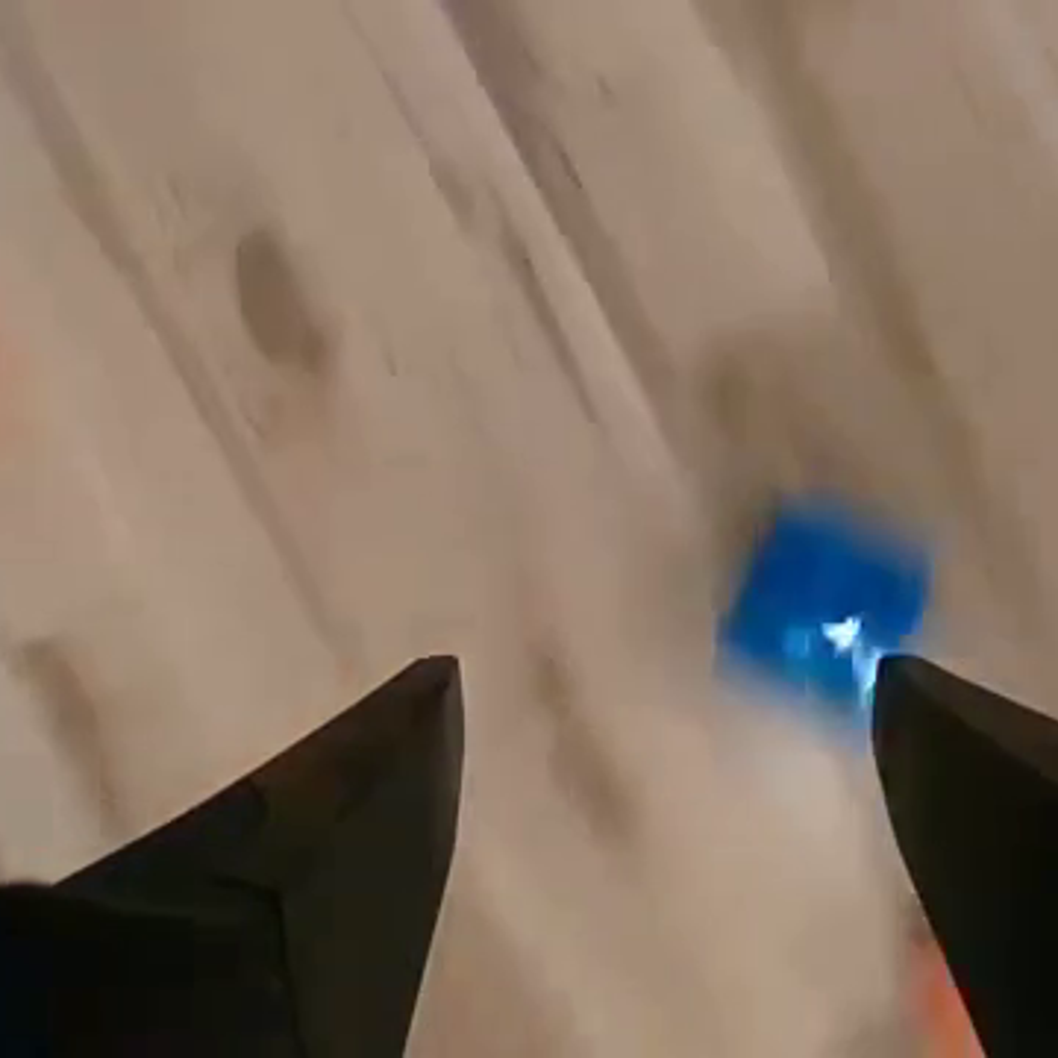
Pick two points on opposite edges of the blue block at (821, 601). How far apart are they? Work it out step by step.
Real size ≈ 3.4 cm
Edge pixels: (745, 564), (906, 644)
Apparent size = sqrt((906 - 745)^2 + (644 - 564)^2) = 180 px
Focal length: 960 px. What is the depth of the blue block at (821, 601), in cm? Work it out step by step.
Distance = focal length * real size / apparent size = 960 * 3.4 / 180 = 18.1 cm
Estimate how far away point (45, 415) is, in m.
0.236
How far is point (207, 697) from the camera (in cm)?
23.8
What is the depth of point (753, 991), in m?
0.215
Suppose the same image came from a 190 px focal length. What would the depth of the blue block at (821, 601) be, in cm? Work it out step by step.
Distance = focal length * real size / apparent size = 190 * 3.4 / 180 = 3.6 cm
